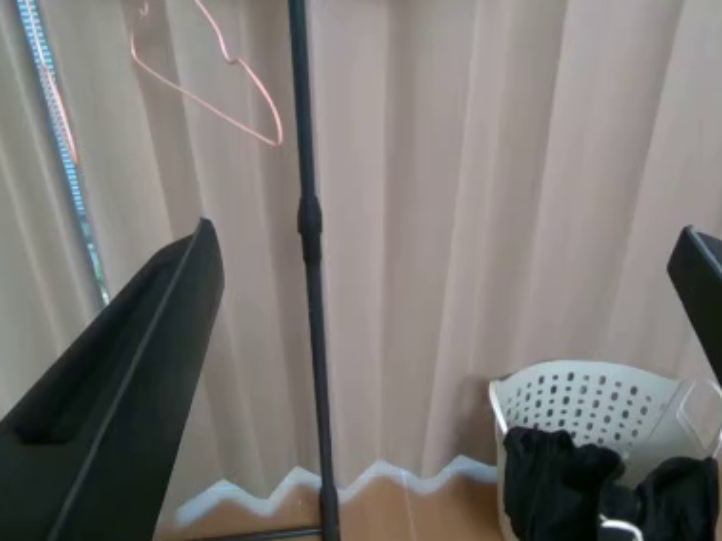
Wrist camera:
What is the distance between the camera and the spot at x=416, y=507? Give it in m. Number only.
1.421
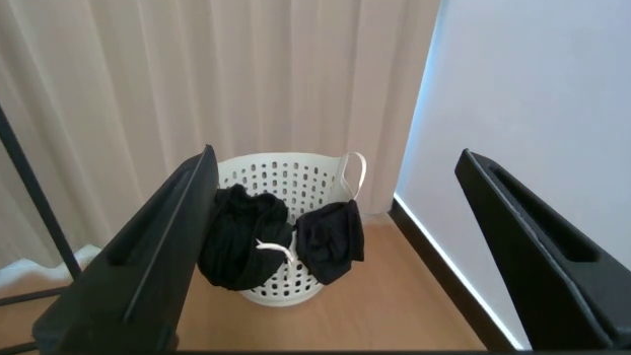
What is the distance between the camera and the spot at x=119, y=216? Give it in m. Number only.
0.997
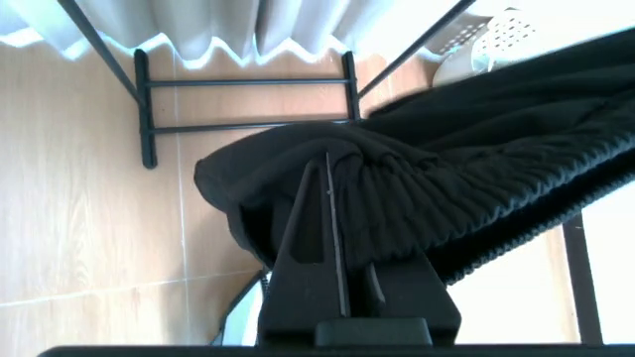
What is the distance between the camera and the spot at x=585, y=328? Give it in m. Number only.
1.436
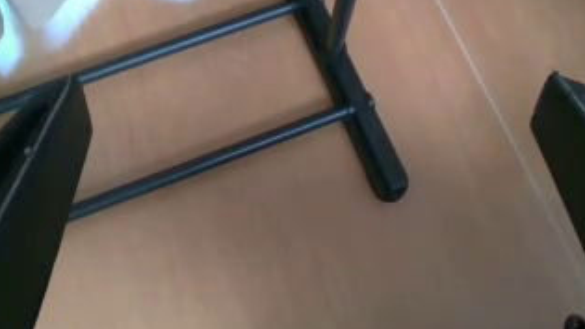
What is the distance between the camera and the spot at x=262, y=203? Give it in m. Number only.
0.767
